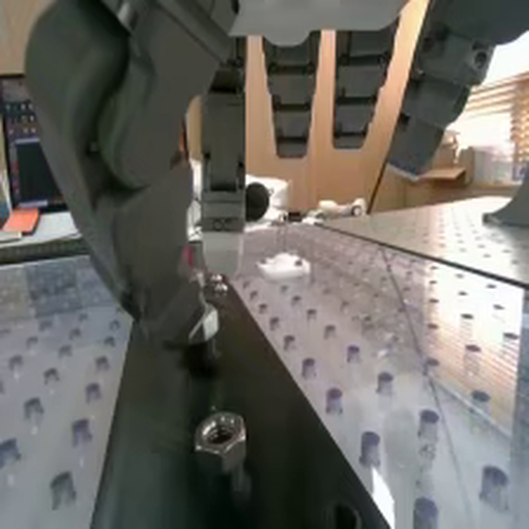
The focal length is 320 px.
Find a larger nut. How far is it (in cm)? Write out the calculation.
Location: (218, 447)
Endpoints: (194, 443), (244, 443)
Apparent size = 244 - 194 = 50 px
Physical size ≈ 1.3 cm
Depth = focal length × physical size / apparent size = 320 × 1.3 / 50 = 8.3 cm
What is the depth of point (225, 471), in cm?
7.8
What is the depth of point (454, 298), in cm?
20.9
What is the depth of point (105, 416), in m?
0.133
